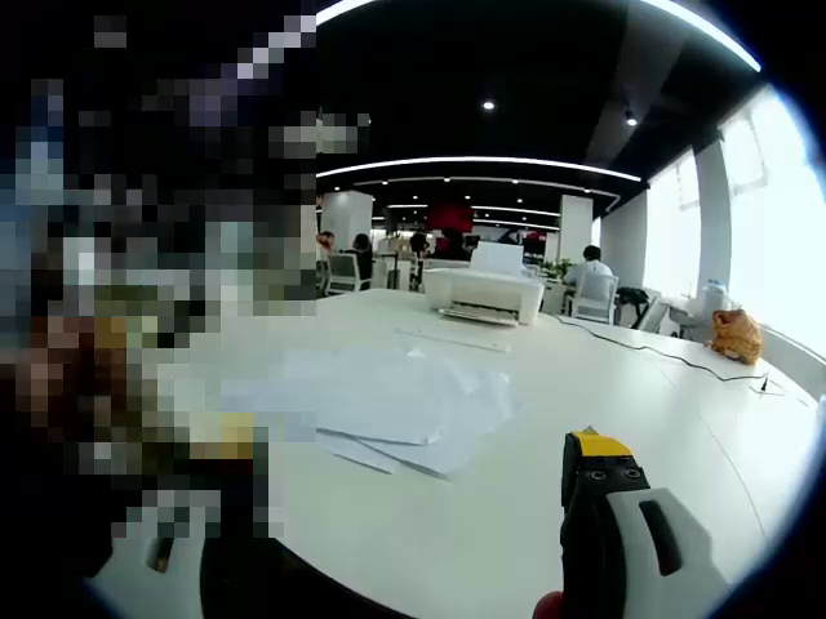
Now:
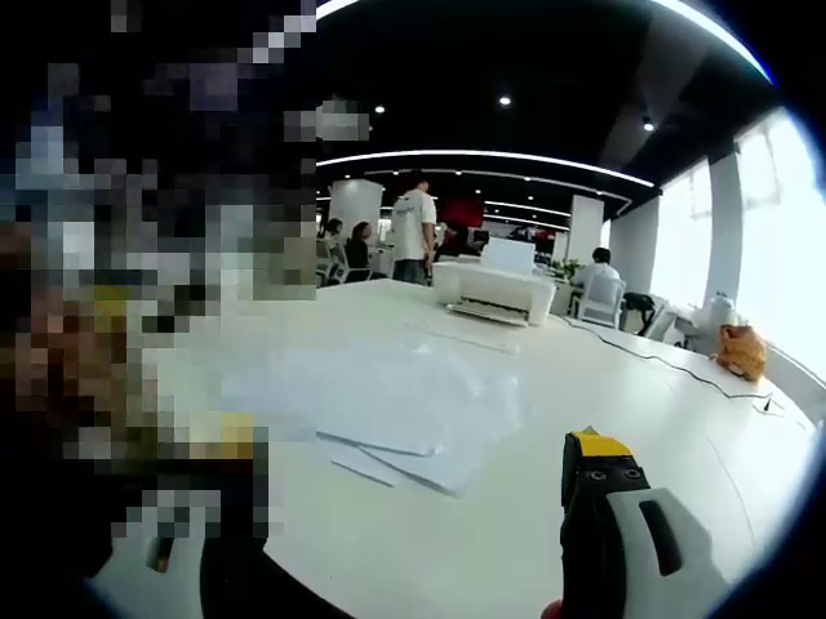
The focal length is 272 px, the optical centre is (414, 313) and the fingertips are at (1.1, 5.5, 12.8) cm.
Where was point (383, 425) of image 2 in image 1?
[380, 420]
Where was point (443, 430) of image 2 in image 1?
[438, 423]
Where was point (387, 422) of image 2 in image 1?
[384, 417]
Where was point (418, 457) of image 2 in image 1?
[414, 446]
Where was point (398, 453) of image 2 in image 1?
[394, 443]
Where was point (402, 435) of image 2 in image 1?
[397, 428]
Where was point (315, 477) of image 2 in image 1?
[317, 468]
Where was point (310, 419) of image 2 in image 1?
[310, 419]
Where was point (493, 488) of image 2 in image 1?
[486, 473]
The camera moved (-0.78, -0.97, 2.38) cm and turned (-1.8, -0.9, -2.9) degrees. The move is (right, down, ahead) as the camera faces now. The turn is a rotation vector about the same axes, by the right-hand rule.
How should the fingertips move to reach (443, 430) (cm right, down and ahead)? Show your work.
Match in image 1: (438, 423)
Lens distortion: small
Without the rotation = (438, 423) rotated by (1.8, 0.9, 2.9) degrees = (437, 414)
Parallax in y = 414 - 430 = -16 px
Pixels from centre = 414 - 313 = 101 px
Depth = (focal length × move down - pixels from centre × move ahead) / parallax = (272 × (-0.97) - 101 × 2.38) / (-16) = (-263.84 - 240.38) / (-16) = -504.22 / (-16) = 31.5 cm
Right of the camera ≈ 3.6 cm
Down from the camera ≈ 14.6 cm
Offset = (right, down, depth) - fingertips = (3.6, 14.6, 31.5) - (1.1, 5.5, 12.8) = (2.5, 9.1, 18.7) cm
Between the fingers? no
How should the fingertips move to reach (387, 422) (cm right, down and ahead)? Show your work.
Match in image 1: (384, 417)
Lens distortion: small
Without the rotation = (384, 417) rotated by (1.8, 0.9, 2.9) degrees = (384, 406)
Parallax in y = 406 - 422 = -16 px
Pixels from centre = 406 - 313 = 93 px
Depth = (focal length × move down - pixels from centre × move ahead) / parallax = (272 × (-0.97) - 93 × 2.38) / (-16) = (-263.84 - 221.34) / (-16) = -485.18 / (-16) = 30.3 cm
Right of the camera ≈ -3.1 cm
Down from the camera ≈ 12.9 cm
Offset = (right, down, depth) - fingertips = (-3.1, 12.9, 30.3) - (1.1, 5.5, 12.8) = (-4.2, 7.4, 17.5) cm
Between the fingers? no
